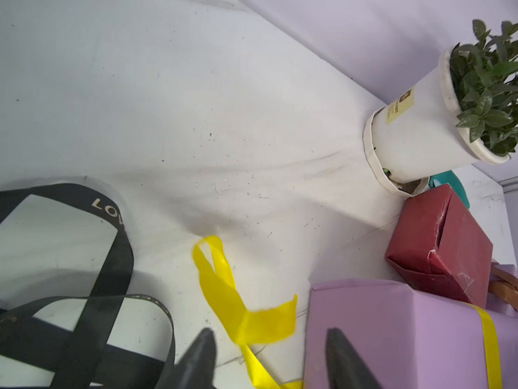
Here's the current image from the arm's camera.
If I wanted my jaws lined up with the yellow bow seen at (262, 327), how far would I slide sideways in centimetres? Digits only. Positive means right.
-1.3
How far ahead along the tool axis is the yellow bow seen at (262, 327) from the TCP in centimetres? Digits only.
11.2
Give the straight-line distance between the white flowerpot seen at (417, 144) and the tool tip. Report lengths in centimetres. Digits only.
35.8
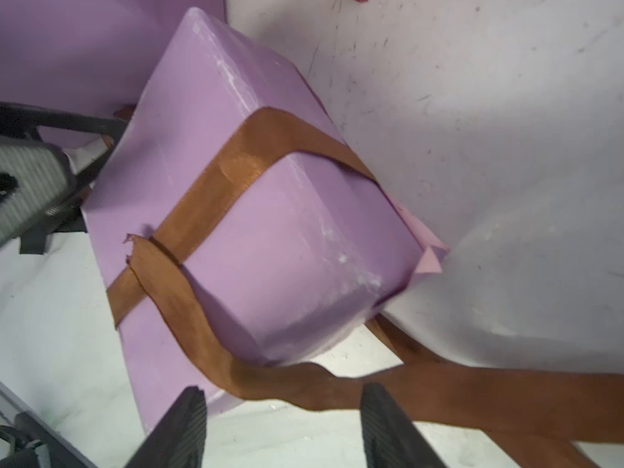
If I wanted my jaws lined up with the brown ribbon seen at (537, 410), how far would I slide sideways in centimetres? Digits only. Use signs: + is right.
9.7
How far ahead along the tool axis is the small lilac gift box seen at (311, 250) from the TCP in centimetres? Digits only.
2.0
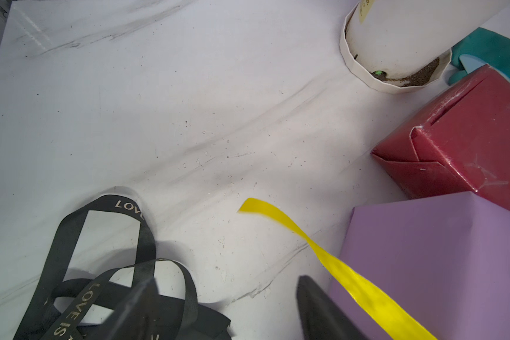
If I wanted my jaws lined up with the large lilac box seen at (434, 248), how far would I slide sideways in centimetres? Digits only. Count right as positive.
14.6
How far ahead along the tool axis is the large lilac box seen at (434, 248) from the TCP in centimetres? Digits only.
4.2
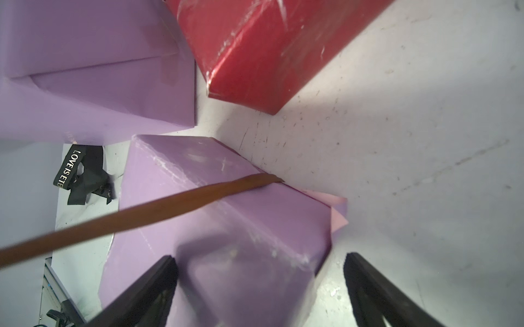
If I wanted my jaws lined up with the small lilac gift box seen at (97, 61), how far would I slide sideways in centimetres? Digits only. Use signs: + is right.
-11.9
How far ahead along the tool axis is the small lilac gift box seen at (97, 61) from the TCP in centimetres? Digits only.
8.5
